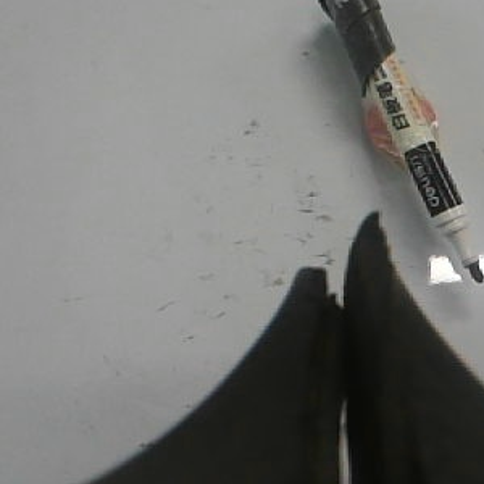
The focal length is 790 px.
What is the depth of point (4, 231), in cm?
33.9
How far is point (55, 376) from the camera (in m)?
0.33
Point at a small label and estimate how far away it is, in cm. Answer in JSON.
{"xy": [436, 186], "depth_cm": 31.3}
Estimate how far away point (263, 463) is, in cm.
6.8
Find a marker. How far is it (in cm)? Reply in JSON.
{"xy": [400, 116], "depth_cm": 31.8}
